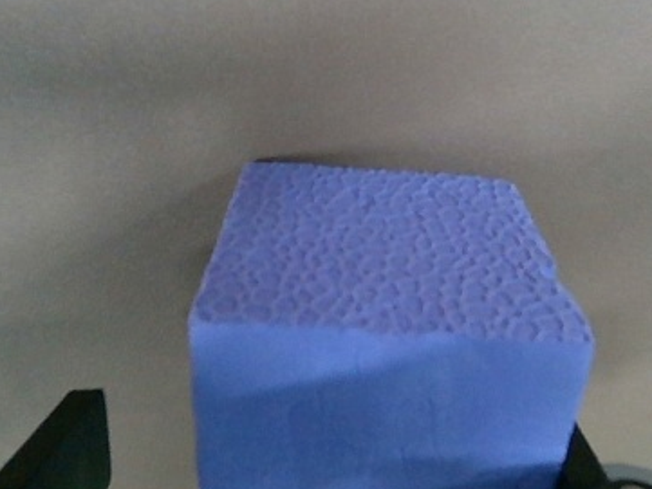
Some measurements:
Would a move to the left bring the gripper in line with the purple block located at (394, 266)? No
